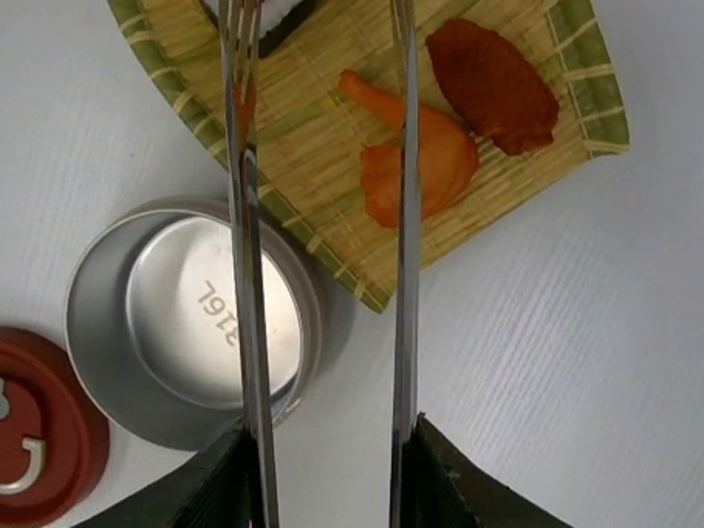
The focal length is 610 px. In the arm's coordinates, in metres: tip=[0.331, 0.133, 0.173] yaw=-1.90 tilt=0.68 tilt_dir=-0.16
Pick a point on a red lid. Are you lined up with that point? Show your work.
Red lid: pixel (2, 429)
Going straight down, the gripper lands at: (378, 317)
Gap right in the picture ≈ -0.205 m
Gap up in the picture ≈ -0.066 m
Picture right, in the arm's axes = (cos(yaw), sin(yaw)) = (cos(-1.90), sin(-1.90)) = (-0.323, -0.946)
Picture up, in the arm's axes = (-sin(yaw), cos(yaw)) = (0.946, -0.323)
Move = gap right × picture right + gap up × picture up = -0.205 × (-0.323, -0.946) + (-0.066) × (0.946, -0.323) = (0.004, 0.215) m
Goal = tip + move = (0.331, 0.133) + (0.004, 0.215) = (0.335, 0.348) m
Distance to move = √(0.004² + 0.215²) = 0.215 m
Lined up (within 0.02 m)? 0.215 ≥ 0.02, so no
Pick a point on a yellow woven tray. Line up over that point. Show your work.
Yellow woven tray: pixel (311, 133)
Going straight down, the gripper lands at: (378, 317)
Gap right in the picture ≈ -0.029 m
Gap up in the picture ≈ 0.086 m
Picture right, in the arm's axes = (cos(yaw), sin(yaw)) = (cos(-1.90), sin(-1.90)) = (-0.323, -0.946)
Picture up, in the arm's axes = (-sin(yaw), cos(yaw)) = (0.946, -0.323)
Move = gap right × picture right + gap up × picture up = -0.029 × (-0.323, -0.946) + 0.086 × (0.946, -0.323) = (0.091, 0.000) m
Goal = tip + move = (0.331, 0.133) + (0.091, 0.000) = (0.422, 0.133) m
Distance to move = √(0.091² + 0.000²) = 0.091 m
Lined up already (within 0.02 m)? 0.091 ≥ 0.02, so no
